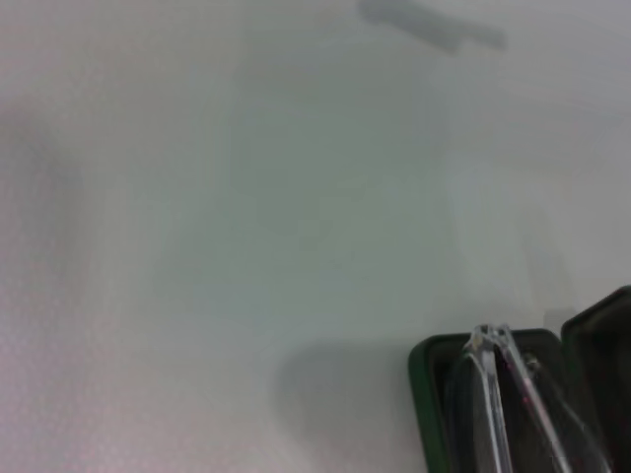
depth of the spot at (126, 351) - 21.2 centimeters
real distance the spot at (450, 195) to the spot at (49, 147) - 17.6 centimeters
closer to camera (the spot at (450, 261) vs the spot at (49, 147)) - the spot at (49, 147)
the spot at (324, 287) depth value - 24.6 centimeters
